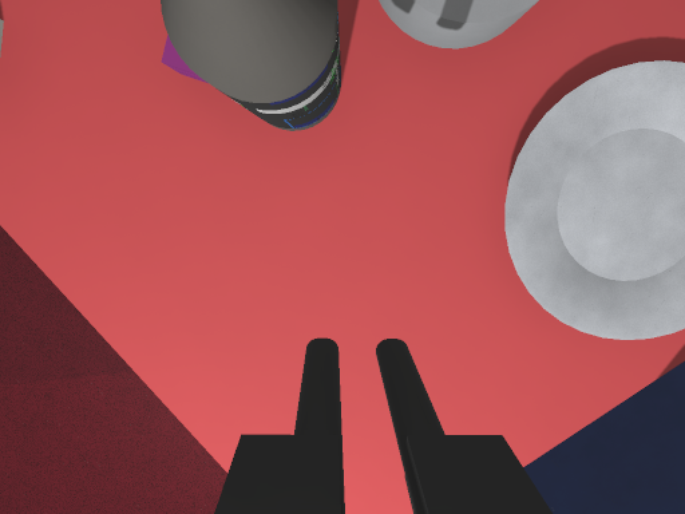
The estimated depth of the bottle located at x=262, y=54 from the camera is 143 mm.
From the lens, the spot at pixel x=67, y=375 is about 1161 mm away.
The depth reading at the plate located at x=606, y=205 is 295 mm.
